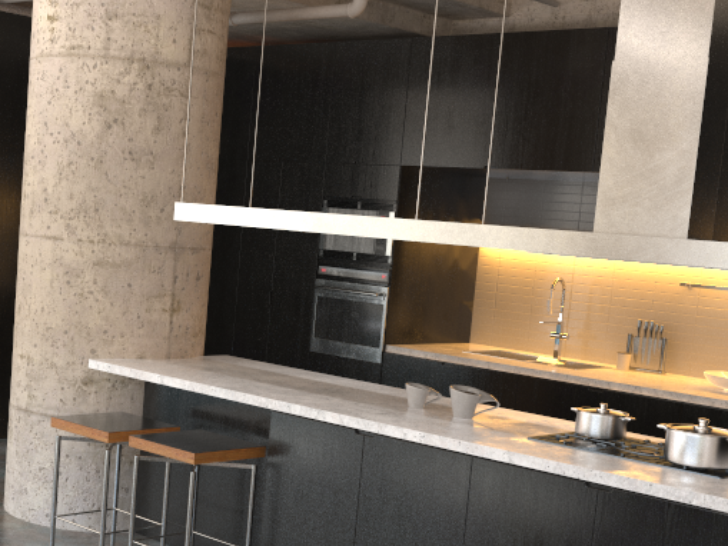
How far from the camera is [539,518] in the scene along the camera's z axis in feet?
15.5

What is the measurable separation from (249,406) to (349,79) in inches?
138

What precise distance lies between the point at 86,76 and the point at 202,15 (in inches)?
27.6

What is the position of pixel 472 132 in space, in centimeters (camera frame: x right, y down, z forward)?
(69, -90, 833)

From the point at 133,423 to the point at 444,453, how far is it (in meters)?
1.80

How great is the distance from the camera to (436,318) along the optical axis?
918 cm

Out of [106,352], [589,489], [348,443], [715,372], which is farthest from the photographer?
[715,372]

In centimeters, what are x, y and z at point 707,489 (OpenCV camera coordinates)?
(117, 74, 441)

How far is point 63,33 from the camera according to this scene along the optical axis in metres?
6.59

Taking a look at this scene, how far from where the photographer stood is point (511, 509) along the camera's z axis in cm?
480

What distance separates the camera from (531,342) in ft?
30.1

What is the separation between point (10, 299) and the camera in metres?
8.95

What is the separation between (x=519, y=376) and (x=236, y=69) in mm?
3389

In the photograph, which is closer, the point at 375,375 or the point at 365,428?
the point at 365,428

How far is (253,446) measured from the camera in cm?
578

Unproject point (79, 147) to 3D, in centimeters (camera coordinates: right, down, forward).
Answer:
(-148, -65, 657)

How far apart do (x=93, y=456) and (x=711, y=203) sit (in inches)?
136

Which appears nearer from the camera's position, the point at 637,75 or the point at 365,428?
the point at 637,75

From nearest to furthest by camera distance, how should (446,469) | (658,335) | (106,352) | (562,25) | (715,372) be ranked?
(446,469), (106,352), (715,372), (658,335), (562,25)

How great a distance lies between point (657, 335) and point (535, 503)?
394 cm

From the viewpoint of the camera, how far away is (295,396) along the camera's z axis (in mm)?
5765

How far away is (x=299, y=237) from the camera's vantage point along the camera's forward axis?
9.27 metres

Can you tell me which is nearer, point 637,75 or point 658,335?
point 637,75
